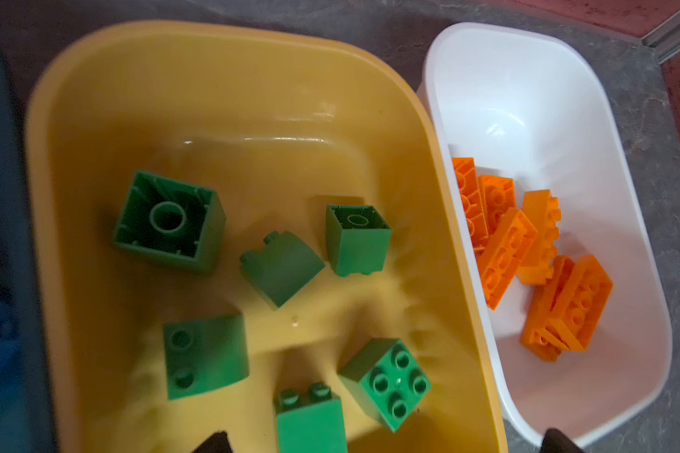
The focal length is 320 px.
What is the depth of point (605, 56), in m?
0.371
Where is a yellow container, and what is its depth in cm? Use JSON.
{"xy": [280, 120], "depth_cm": 18.8}
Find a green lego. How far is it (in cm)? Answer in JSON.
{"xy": [383, 377], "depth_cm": 16.2}
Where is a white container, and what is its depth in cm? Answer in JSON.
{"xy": [511, 92], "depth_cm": 26.1}
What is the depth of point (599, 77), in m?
0.360
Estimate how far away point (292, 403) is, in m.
0.157
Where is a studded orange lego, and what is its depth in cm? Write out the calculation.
Location: (539, 206)
Edges: (535, 284), (543, 190)
Apparent size = sqrt((543 - 535)^2 + (284 - 190)^2) = 94 px
Real size ≈ 7.0 cm
Depth = focal length * real size / apparent size = 320 * 7.0 / 94 = 23.8 cm
